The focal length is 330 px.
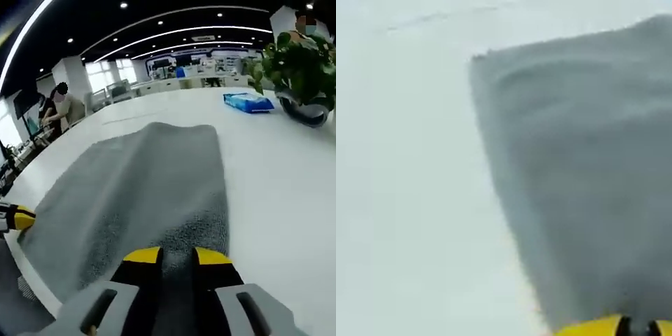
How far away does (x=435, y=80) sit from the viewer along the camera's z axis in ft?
0.95

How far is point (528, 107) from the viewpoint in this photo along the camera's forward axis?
0.748 ft

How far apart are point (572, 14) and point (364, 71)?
266mm

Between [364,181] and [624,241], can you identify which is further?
[364,181]

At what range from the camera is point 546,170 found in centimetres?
17.8

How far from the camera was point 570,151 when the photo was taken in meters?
0.18

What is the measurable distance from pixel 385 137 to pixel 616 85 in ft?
0.57

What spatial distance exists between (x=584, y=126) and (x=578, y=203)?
61 millimetres

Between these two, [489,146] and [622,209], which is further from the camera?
[489,146]

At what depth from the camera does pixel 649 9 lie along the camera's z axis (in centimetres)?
42.3

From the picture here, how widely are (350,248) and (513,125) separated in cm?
12.6

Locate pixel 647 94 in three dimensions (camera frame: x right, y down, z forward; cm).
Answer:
(9.8, -5.3, 21.5)

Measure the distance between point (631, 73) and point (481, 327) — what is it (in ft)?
0.69

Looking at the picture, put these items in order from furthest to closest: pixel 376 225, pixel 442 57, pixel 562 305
pixel 442 57 → pixel 376 225 → pixel 562 305

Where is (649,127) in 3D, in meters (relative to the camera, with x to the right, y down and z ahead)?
(0.087, -0.025, 0.188)

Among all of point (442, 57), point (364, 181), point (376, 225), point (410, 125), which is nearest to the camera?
point (376, 225)

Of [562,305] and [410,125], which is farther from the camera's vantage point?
[410,125]

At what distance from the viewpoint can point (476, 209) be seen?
170mm

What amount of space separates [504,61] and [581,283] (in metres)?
0.22

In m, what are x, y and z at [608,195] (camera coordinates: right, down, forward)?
(0.051, 0.013, 0.157)

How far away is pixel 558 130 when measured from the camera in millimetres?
201

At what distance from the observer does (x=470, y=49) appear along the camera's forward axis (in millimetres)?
334

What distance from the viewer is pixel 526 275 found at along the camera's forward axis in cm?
13.7
